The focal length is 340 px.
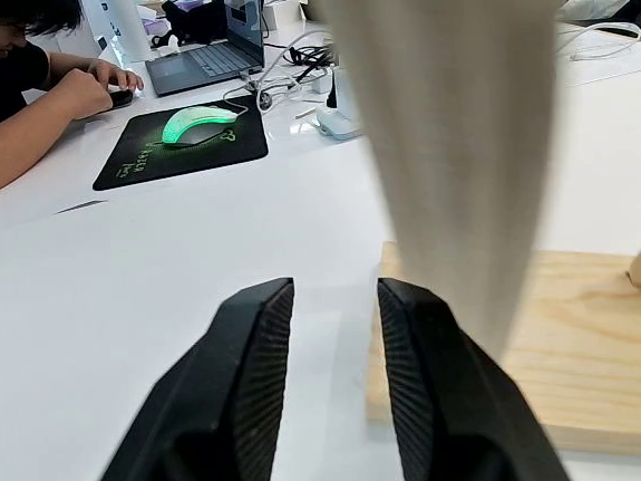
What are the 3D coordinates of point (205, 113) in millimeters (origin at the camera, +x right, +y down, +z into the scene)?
(-179, -197, 552)

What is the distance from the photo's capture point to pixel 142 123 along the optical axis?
25.36 inches

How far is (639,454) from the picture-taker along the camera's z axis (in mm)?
160

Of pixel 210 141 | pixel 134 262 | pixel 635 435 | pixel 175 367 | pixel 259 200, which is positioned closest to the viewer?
pixel 175 367

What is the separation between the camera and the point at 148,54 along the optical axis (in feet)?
3.414

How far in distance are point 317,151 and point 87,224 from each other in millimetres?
295

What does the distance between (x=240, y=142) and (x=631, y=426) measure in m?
0.526

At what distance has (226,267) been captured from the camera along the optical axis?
12.52 inches

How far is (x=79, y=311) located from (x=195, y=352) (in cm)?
30.2

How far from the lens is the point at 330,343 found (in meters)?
0.239

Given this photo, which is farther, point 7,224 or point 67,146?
point 67,146

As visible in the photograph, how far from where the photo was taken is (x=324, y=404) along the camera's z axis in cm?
20.6

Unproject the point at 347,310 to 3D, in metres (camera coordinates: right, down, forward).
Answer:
(0.021, 0.055, 0.259)

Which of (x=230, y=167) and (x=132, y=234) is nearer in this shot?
(x=132, y=234)

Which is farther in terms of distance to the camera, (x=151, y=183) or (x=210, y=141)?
(x=210, y=141)

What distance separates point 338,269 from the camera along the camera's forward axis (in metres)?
0.295

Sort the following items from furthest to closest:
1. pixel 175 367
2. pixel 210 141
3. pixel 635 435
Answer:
pixel 210 141
pixel 635 435
pixel 175 367

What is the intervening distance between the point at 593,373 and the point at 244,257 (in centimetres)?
27.5

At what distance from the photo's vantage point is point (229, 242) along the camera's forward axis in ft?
1.136

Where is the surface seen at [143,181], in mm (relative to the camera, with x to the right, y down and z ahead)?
(-241, -79, 475)

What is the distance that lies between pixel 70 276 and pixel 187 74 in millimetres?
660

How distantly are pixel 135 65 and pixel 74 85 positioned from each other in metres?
0.404

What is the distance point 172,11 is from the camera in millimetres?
1102
